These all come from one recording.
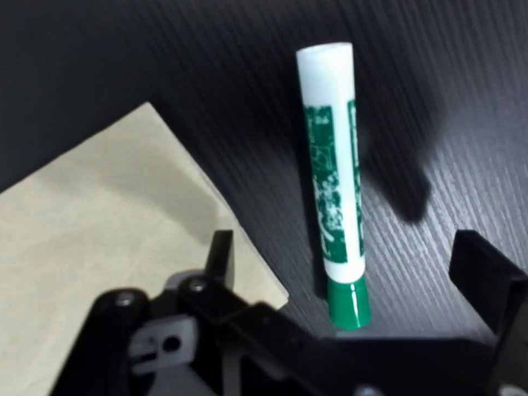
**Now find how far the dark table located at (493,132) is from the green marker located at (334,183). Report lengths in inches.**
Somewhere around 2.8 inches.

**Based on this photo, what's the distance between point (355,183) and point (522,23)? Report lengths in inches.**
Somewhere around 3.2 inches.

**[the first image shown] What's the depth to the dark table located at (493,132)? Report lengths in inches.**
Its depth is about 6.4 inches.

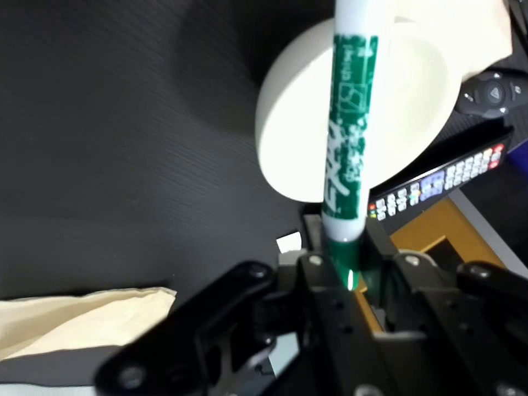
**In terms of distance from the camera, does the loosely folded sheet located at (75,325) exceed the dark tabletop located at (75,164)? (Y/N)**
Y.

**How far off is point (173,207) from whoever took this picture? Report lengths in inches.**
About 12.7 inches.

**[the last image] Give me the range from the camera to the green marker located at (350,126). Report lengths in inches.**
About 5.0 inches from the camera.

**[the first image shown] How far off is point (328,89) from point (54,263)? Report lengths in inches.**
About 5.1 inches.

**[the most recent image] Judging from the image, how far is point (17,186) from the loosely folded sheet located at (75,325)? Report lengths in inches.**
It's about 7.2 inches.

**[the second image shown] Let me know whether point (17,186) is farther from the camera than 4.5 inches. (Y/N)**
Y.

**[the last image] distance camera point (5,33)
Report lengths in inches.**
7.6 inches or so.

